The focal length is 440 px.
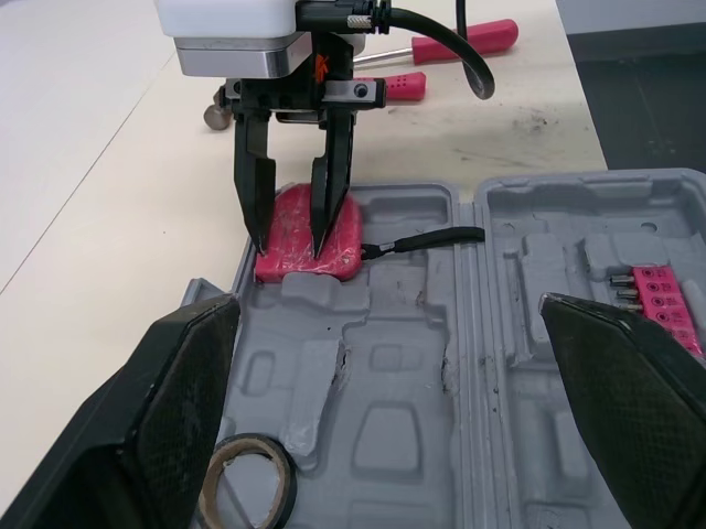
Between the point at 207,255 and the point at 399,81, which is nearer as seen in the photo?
the point at 207,255

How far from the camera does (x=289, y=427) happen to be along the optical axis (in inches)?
7.39

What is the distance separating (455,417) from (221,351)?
12.4 centimetres

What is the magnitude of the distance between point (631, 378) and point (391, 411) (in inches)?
5.22

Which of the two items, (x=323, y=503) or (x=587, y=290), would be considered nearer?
(x=323, y=503)

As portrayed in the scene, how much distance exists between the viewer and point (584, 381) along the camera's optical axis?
8.4cm

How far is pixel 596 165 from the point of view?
265mm

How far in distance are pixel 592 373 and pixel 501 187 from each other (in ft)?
0.58

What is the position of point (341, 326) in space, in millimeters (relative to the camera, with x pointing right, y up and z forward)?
(-7, -32, 219)

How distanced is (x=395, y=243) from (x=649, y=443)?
0.581 ft

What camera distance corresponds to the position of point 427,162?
299 millimetres

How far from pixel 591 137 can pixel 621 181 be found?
0.07 meters

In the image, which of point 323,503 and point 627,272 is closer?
point 323,503

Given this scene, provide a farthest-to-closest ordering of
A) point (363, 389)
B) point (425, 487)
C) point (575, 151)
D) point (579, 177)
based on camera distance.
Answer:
point (575, 151), point (579, 177), point (363, 389), point (425, 487)

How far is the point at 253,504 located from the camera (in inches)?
6.98

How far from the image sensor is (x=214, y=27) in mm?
139

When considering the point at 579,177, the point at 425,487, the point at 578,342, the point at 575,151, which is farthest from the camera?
the point at 575,151

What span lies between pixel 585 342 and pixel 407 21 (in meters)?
0.14

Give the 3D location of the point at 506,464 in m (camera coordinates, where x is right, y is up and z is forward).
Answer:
(0.056, -0.075, 0.161)

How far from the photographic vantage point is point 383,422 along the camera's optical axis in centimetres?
18.8

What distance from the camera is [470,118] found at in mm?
320

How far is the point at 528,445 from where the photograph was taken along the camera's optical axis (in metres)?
0.17

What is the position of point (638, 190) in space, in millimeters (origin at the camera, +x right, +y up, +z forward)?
(148, 39, 227)
